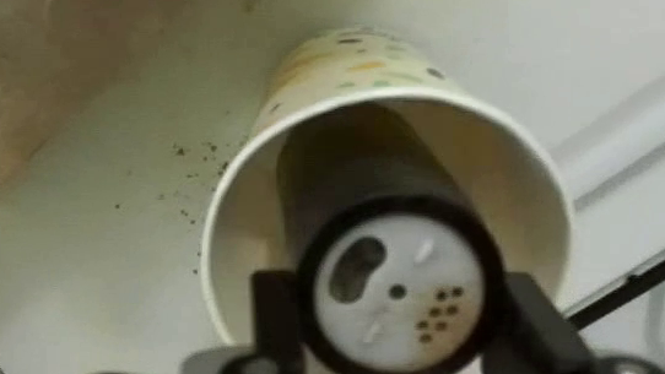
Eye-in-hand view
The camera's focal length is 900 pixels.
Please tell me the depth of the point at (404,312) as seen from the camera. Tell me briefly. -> The point at (404,312) sits 16.0 cm from the camera.
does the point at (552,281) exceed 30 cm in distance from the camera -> nope
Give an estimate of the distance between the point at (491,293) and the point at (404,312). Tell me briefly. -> The point at (491,293) and the point at (404,312) are 1.5 cm apart.
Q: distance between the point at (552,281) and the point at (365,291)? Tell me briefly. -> The distance separating the point at (552,281) and the point at (365,291) is roughly 7.2 cm.
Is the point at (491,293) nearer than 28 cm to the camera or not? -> yep
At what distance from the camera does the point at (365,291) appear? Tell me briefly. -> The point at (365,291) lies at roughly 15.9 cm from the camera.
